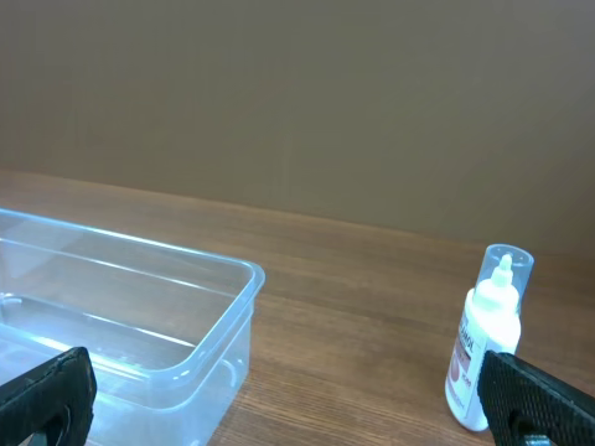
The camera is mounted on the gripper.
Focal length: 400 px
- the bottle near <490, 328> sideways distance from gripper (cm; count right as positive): +12.7
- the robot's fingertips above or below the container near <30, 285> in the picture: below
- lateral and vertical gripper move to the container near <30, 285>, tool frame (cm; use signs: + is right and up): [-27.3, -15.6]
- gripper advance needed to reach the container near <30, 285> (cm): 26.8
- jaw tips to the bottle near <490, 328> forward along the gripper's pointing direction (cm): 14.2
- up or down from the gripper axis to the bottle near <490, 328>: down
